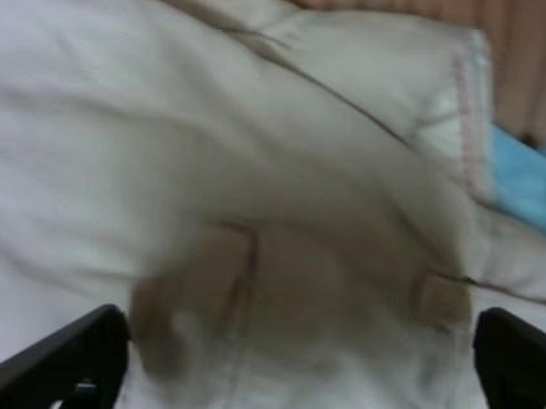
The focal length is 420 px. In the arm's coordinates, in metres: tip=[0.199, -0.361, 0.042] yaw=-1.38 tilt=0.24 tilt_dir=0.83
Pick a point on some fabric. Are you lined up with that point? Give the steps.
Fabric: pixel (145, 173)
Spot straight below the gripper: (307, 300)
Error right in the picture ≈ -0.044 m
Error up in the picture ≈ 0.032 m
Picture right, in the arm's axes = (cos(yaw), sin(yaw)) = (cos(-1.38), sin(-1.38)) = (0.190, -0.982)
Picture up, in the arm's axes = (-sin(yaw), cos(yaw)) = (0.982, 0.190)
Move = error right * picture right + error up * picture up = -0.044 * (0.190, -0.982) + 0.032 * (0.982, 0.190) = (0.023, 0.049) m
New position = tip + move = (0.199, -0.361) + (0.023, 0.049) = (0.222, -0.312) m
Length of the move = sqrt(0.023^2 + 0.049^2) = 0.054 m
Lined up (within 0.02 m)? 0.054 >= 0.02, so no
